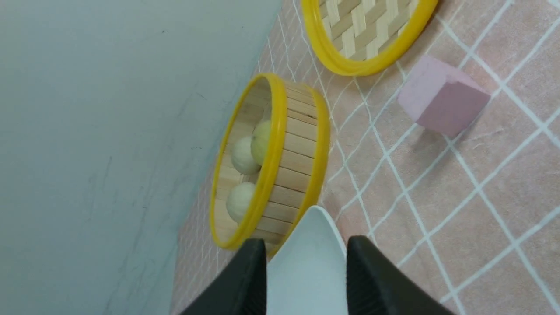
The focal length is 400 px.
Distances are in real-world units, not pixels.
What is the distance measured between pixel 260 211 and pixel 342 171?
0.313 ft

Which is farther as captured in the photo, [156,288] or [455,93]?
[156,288]

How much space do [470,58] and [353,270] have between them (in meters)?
0.22

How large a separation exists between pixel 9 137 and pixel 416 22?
963 millimetres

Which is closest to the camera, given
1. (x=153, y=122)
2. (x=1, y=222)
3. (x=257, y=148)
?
(x=257, y=148)

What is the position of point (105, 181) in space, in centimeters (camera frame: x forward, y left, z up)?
(103.7, 47.6, -4.3)

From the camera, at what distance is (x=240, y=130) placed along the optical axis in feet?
1.99

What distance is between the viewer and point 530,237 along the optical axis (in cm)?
20.5

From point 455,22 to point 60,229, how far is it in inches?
45.65

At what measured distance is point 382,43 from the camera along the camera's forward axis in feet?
1.22

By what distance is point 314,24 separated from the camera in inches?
18.40

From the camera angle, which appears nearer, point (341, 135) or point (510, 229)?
point (510, 229)

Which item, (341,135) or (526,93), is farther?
(341,135)

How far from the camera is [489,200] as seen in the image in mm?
233

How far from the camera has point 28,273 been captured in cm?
121.1

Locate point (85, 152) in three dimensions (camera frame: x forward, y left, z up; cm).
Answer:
(97.4, 49.4, 2.9)

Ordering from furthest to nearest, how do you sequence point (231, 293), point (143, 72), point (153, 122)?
1. point (153, 122)
2. point (143, 72)
3. point (231, 293)

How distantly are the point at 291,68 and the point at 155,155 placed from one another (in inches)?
21.06

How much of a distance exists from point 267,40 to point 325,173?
0.45 metres

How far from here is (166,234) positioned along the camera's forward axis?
118.8 cm

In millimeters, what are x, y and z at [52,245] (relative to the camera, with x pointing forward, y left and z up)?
(1154, 683, -234)

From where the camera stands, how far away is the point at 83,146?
0.96m

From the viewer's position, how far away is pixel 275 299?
16.69 inches
